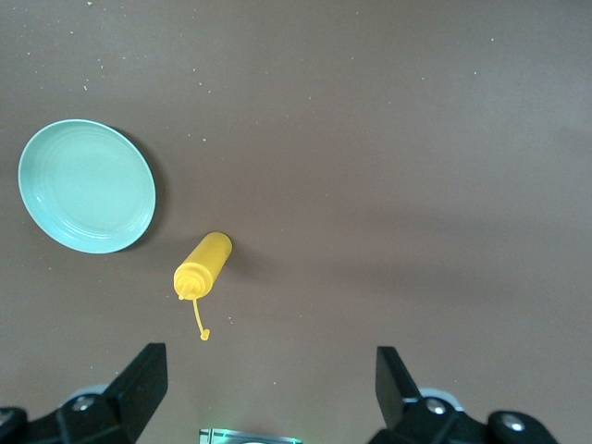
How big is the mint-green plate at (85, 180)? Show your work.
Physical size ≈ 19.9 cm
Edges: (35, 134), (138, 238)
Apparent size = sqrt((138 - 35)^2 + (238 - 134)^2) = 146 px
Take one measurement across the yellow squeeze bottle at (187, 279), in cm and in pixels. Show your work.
Physical size ≈ 4.6 cm
Edges: (174, 276), (212, 286)
Apparent size = sqrt((212 - 174)^2 + (286 - 276)^2) = 39 px
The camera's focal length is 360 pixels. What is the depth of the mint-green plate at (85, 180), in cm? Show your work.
Distance = focal length * physical size / apparent size = 360 * 19.9 / 146 = 49.1 cm
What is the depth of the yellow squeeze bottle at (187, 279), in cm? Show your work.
Distance = focal length * physical size / apparent size = 360 * 4.6 / 39 = 42.5 cm
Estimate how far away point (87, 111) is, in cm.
51.2
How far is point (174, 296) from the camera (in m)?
0.595
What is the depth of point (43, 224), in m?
0.535
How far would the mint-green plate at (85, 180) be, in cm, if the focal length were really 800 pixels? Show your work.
Distance = focal length * physical size / apparent size = 800 * 19.9 / 146 = 109.0 cm
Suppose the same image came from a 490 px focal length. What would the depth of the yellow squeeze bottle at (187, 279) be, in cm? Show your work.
Distance = focal length * physical size / apparent size = 490 * 4.6 / 39 = 57.8 cm
